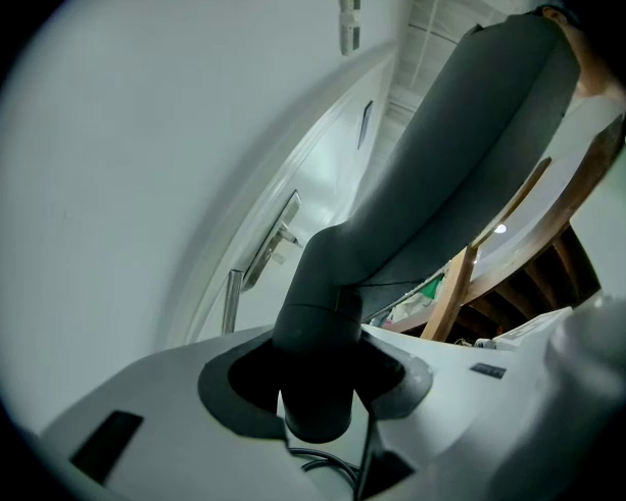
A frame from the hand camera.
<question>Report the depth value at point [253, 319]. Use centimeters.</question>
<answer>65.1</answer>
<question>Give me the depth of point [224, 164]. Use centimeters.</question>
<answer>18.1</answer>
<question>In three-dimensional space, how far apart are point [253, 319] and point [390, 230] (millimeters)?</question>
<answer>742</answer>
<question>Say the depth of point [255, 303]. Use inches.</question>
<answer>22.9</answer>
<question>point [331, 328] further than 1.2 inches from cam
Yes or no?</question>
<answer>Yes.</answer>
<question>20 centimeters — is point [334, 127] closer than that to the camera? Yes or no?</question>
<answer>No.</answer>
